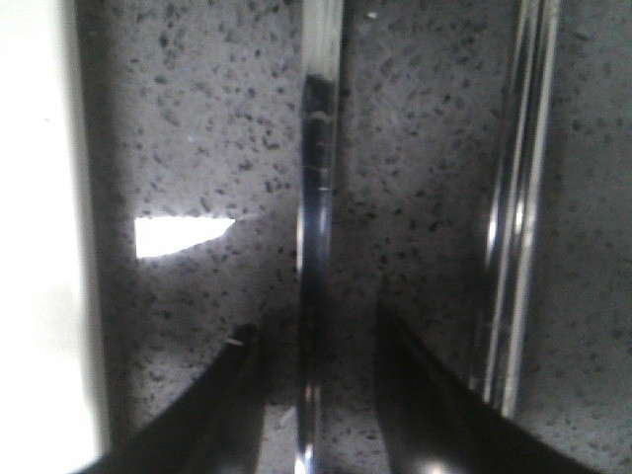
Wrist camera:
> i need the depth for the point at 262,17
0.107 metres
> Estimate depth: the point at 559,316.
0.123 metres
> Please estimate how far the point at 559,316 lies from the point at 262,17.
0.101 metres
